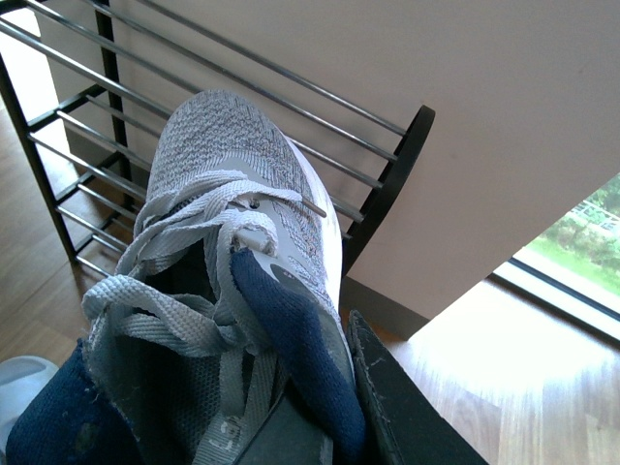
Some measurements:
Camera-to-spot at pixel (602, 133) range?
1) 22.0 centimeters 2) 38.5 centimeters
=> 2
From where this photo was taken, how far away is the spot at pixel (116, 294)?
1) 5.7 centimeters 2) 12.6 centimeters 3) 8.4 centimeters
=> 3
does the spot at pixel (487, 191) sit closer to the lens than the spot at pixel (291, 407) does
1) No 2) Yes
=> 1
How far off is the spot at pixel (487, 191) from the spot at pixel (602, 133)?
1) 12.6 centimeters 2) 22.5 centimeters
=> 1
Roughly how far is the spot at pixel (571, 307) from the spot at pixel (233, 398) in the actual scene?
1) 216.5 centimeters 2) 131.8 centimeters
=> 2
